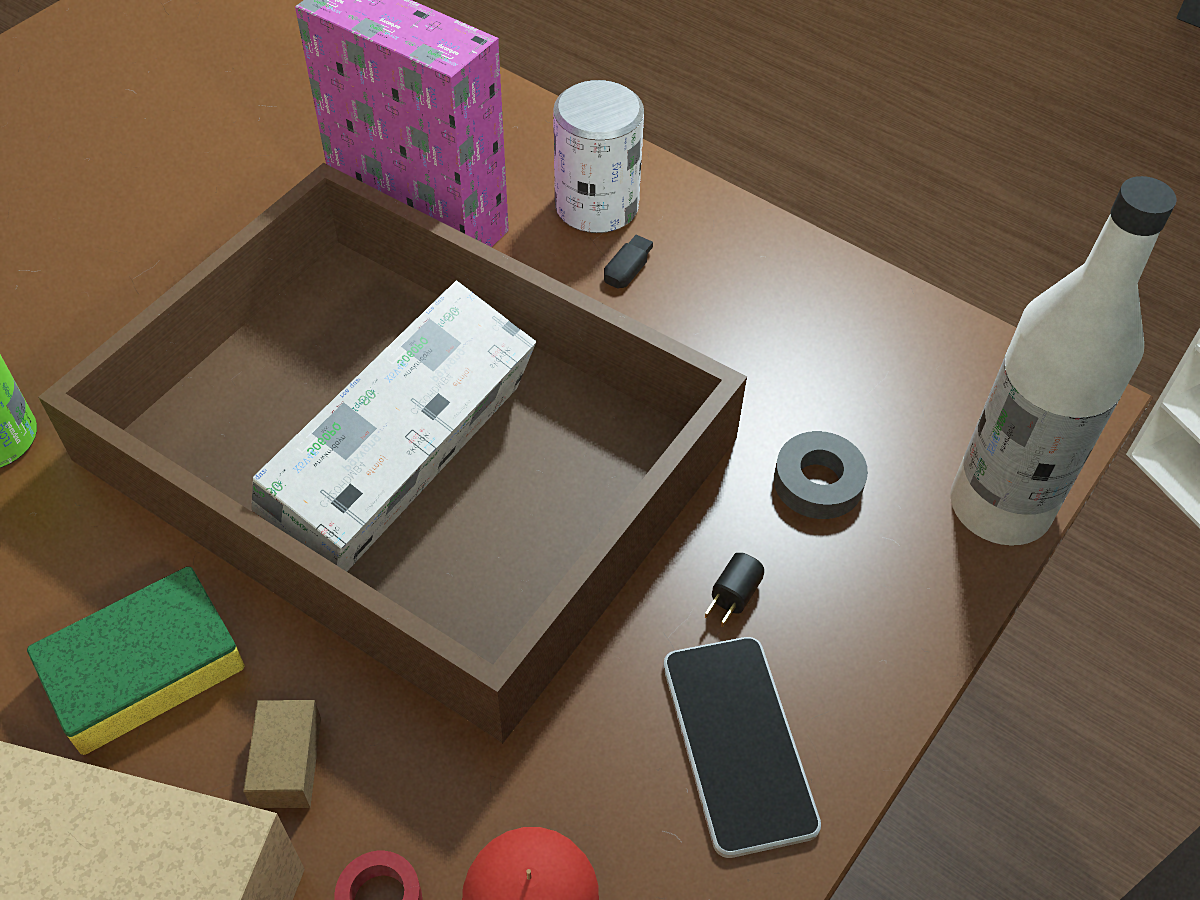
Say whether the sponge at (134, 660) is located less than 180 centimetres from the camera that shot this. -> Yes
Find the distance between the phone at (740, 748) and the camera. Round it. Don't use digits. -> Eighty-two centimetres
Am I right that the surface at (986, 132) is closer to the camera than the can at (597, 155), or not? -> No
For the surface at (483, 213) and the box at (393, 428), which is farther from the camera? -> The surface at (483, 213)
How far off is the box at (393, 428) from the phone at (740, 748)? Round it. Don't use digits. -> Thirty-two centimetres
Estimate how far from the lens the surface at (67, 170) is. Round it. Don't use digits. -> One hundred fifteen centimetres
Find the depth of the surface at (507, 843). Round it. Don't use digits. -> Seventy-two centimetres
